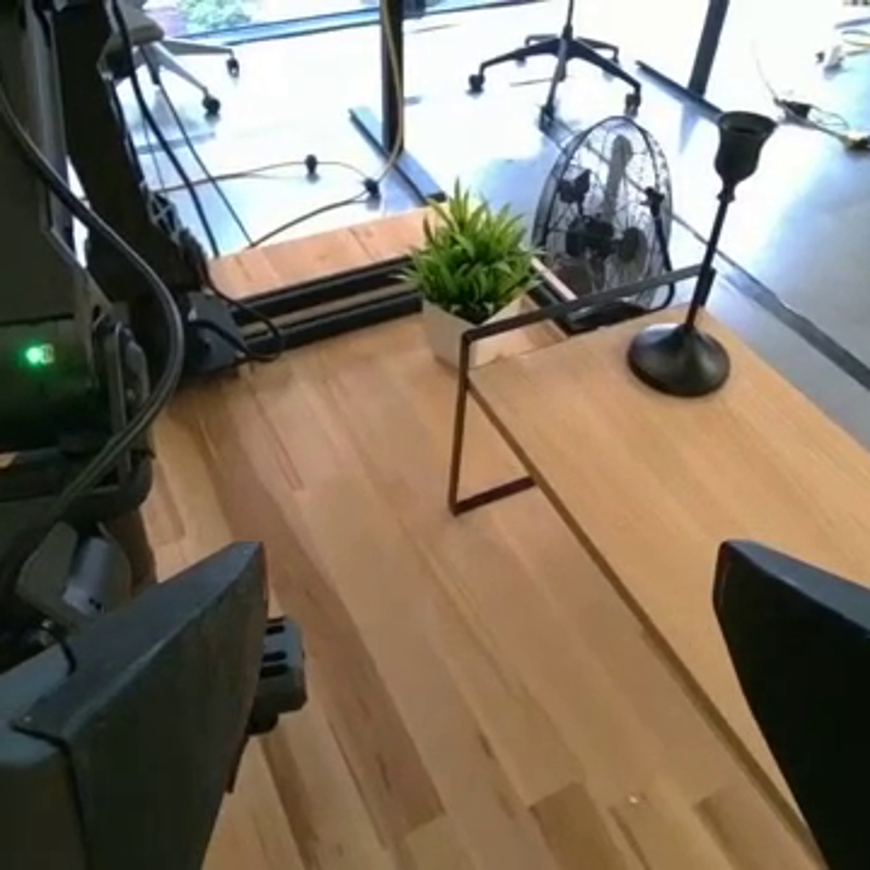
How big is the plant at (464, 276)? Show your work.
Real size ≈ 10.1 cm
Edge pixels: (447, 311), (497, 212)
Size in pixels = √((497 − 447)² + (311 − 212)²) = 111 px
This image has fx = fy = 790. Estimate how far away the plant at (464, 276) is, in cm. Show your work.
Depth = focal length × real size ÷ size in pixels = 790 × 10.1 ÷ 111 = 71.9 cm
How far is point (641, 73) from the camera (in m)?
3.489
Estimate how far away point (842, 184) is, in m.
2.807
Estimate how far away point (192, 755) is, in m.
0.081
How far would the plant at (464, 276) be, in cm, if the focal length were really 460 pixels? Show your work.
Depth = focal length × real size ÷ size in pixels = 460 × 10.1 ÷ 111 = 41.9 cm
